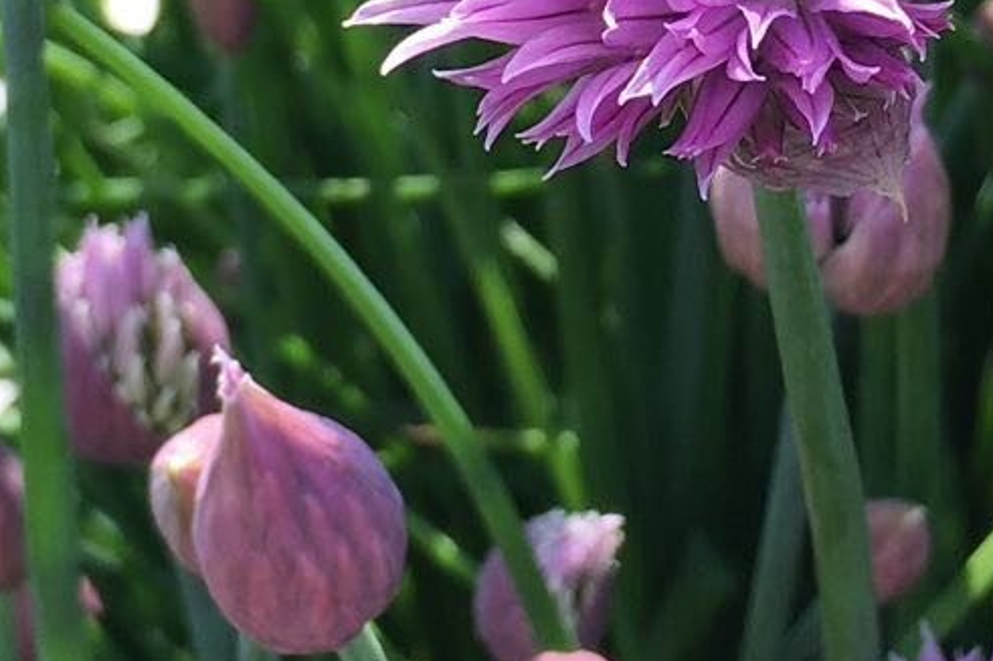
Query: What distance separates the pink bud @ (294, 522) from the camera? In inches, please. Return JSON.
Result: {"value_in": 7.0}
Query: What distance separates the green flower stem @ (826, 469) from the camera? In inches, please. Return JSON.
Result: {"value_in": 7.1}
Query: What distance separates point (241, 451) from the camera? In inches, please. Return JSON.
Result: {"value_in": 7.0}
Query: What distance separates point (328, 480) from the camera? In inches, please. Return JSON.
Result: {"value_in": 7.1}
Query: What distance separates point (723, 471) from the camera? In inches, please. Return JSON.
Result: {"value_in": 10.4}
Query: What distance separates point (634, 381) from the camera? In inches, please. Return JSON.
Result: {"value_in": 10.3}
